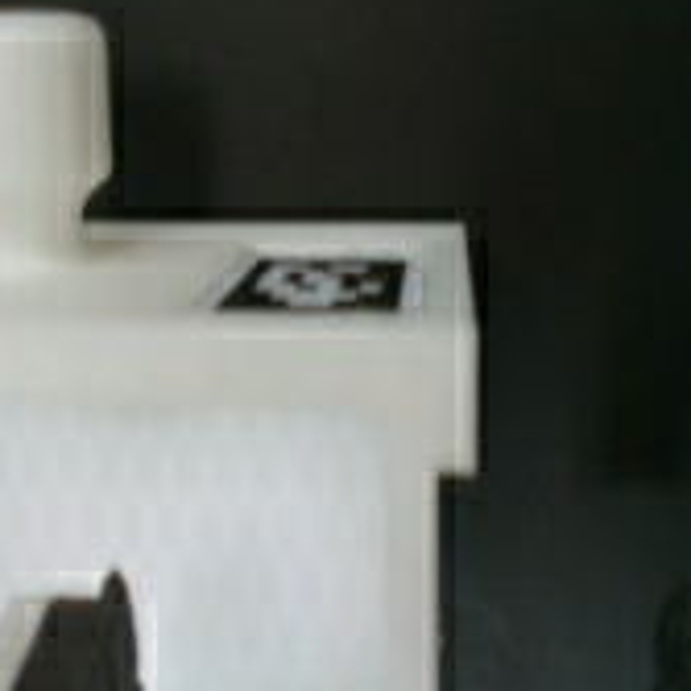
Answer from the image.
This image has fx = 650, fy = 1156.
Camera-to-point [242, 208] range? In centimetres, please. Round it. Spell it out.
Answer: Eleven centimetres
Looking at this photo, what's the depth of point [370, 614]? In centimetres, please. Round it. Spell it out.
Answer: Eleven centimetres
Could you tell me how far apart point [378, 2] and point [242, 208] really are? In centimetres, please. Round it. Spell it out.
Answer: Three centimetres
What's the as-the-crow-flies distance from point [22, 552] to point [370, 614]? In centimetres, please. Round it. Spell it out.
Answer: Six centimetres
What's the camera's distance to point [597, 676]? In centimetres, please. Round it. Spell it out.
Answer: Eleven centimetres
Does the gap between the lens and point [378, 2] exceed 5 centimetres?
Answer: Yes
Depth reading at point [159, 200]? In centimetres, please. Round it. Spell it out.
Answer: Eleven centimetres
Judge whether point [22, 552] lies more than 20 centimetres away from the camera.
Answer: No
